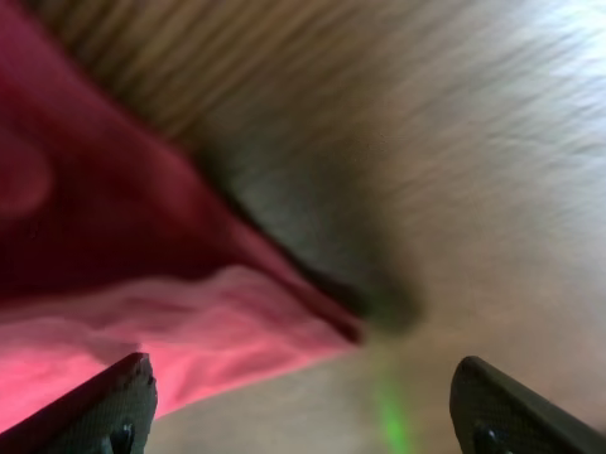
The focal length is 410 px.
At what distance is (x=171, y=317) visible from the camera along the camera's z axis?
9.4cm

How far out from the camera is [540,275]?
3.54 inches

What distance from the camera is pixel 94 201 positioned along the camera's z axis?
0.069m

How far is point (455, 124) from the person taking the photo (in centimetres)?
6.2

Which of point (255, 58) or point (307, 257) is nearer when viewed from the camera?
point (255, 58)

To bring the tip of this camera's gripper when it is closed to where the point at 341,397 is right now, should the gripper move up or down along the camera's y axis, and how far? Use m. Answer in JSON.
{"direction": "down", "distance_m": 0.022}

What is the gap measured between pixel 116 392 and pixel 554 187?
0.288 feet

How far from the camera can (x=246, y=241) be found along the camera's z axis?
0.078m

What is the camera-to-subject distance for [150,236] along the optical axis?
0.247ft

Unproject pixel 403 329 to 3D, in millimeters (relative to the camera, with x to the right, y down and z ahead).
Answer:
(26, 26, 105)

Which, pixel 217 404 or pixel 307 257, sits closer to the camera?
pixel 307 257

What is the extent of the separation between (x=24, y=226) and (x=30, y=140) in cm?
1.9

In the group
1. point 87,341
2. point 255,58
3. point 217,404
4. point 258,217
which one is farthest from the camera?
point 217,404

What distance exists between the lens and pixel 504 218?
0.077 meters

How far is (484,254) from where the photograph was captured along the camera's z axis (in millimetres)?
84

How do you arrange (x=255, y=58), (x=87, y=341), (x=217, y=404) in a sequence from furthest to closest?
(x=217, y=404) > (x=87, y=341) > (x=255, y=58)

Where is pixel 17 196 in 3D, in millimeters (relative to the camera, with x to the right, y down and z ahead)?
(-47, -5, 67)

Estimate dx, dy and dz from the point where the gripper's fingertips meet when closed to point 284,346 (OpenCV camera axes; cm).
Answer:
(-0.5, -0.4, 1.1)

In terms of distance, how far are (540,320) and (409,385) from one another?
0.149ft

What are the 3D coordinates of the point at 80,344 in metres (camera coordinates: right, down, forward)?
(-0.055, 0.029, 0.101)

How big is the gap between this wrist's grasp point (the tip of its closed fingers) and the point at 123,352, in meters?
0.047

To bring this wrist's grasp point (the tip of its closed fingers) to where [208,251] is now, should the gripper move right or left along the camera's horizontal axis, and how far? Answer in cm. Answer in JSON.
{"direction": "left", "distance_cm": 1.8}

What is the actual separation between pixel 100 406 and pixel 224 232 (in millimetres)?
37

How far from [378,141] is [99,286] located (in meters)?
0.064

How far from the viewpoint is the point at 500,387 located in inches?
2.96
